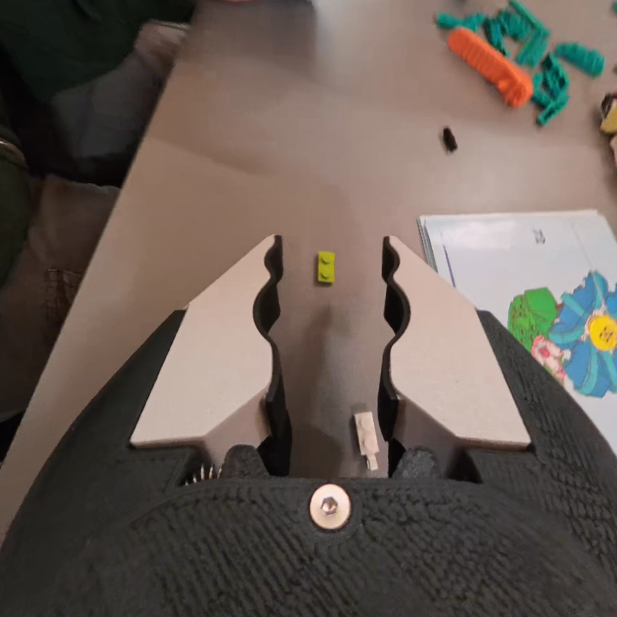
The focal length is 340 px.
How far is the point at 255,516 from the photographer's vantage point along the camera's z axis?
0.05m

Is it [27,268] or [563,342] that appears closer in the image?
[563,342]

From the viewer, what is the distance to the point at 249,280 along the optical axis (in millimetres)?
107

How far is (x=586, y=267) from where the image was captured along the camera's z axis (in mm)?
191

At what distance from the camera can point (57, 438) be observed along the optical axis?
0.478 feet

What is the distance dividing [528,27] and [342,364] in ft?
1.03

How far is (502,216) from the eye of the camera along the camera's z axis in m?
0.20

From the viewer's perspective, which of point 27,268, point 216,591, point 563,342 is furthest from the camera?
point 27,268

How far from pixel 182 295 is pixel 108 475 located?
4.30 inches

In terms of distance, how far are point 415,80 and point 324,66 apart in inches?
2.56

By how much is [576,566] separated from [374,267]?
144 mm

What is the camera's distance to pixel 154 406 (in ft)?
0.24

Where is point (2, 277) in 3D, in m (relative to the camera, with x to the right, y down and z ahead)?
(-0.206, -0.023, 0.247)

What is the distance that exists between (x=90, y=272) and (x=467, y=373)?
163 millimetres

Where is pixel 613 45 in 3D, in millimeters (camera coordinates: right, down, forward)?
(269, -232, 257)

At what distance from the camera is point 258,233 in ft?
0.58

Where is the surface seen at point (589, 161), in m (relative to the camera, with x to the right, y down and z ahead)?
(0.199, -0.104, 0.217)

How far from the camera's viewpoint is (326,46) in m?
0.22

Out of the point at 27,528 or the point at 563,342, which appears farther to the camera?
the point at 563,342

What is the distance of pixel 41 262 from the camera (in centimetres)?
26.6

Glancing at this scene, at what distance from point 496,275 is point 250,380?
0.532 ft

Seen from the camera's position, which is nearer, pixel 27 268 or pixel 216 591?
pixel 216 591

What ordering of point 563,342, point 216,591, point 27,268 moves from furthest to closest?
point 27,268 → point 563,342 → point 216,591
